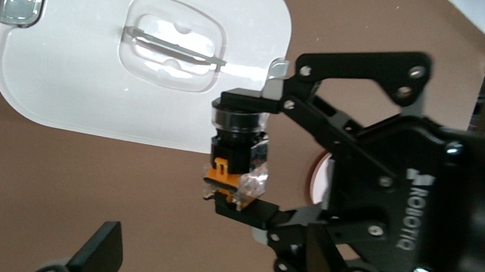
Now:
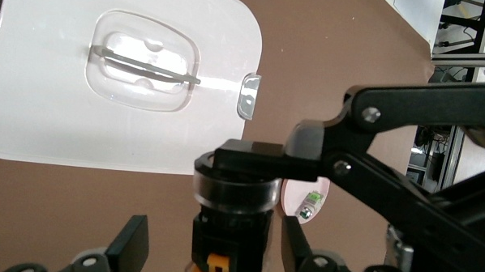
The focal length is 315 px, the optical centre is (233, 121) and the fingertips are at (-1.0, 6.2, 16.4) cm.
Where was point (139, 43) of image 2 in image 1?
[169, 25]
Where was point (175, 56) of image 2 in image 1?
[203, 38]
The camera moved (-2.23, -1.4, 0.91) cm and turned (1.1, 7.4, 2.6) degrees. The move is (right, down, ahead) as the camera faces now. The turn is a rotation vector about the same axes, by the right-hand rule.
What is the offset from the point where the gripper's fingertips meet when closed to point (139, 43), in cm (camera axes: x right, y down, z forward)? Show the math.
Same point in image 1: (169, 25)
Lens distortion: small
Without the rotation = (169, 25) rotated by (-1.1, -7.4, -2.6) degrees = (121, 32)
Shift in x = 121 − 139 = -18 px
Pixels from centre = 121 − 233 = -112 px
Depth = (focal length × move right − pixels from centre × move ahead) / shift = (315 × (-2.23) − (-112) × 0.91) / (-18) = (-702.45 − (-101.92)) / (-18) = -600.53 / (-18) = 33.4 cm
Right of the camera = (x − centre x) × depth / focal length = (139 − 233) × 33.4 / 315 = -10.0 cm
Down from the camera = (y − centre y) × depth / focal length = (43 − 121) × 33.4 / 315 = -8.3 cm
From the fingertips = (right, down, depth) − fingertips = (-10.0, -8.3, 33.4) − (-1.0, 6.2, 16.4) = (-9.0, -14.5, 17.0) cm
Between the fingers? no
